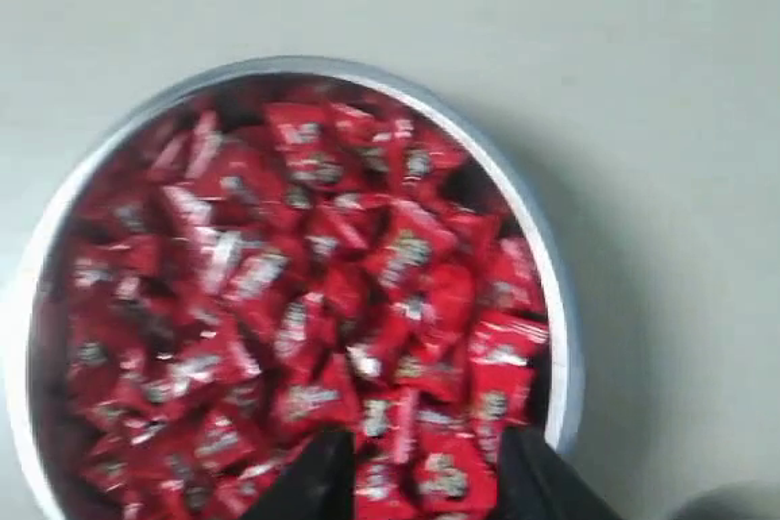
### Quick check: fingertips to the bowl near <49, 438>, along the approach axis, how far? Roughly is fine. Tell me briefly.
Around 5 inches forward.

### Estimate how far the bowl near <49, 438> sits to the left or right of the gripper tips. Roughly is fine. Tell me briefly.
My estimate is 6 inches left.

